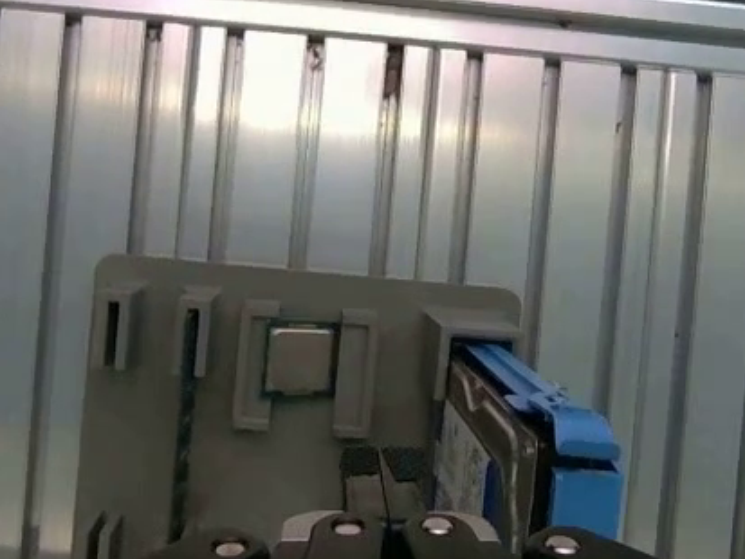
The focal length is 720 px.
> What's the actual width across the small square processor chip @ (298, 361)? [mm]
Around 32 millimetres across.
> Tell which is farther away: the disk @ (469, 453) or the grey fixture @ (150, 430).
The grey fixture is deeper.
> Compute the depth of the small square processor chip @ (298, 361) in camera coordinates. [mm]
Estimated at 336 millimetres.
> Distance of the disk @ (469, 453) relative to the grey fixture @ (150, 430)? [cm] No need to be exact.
I'd say 16 centimetres.
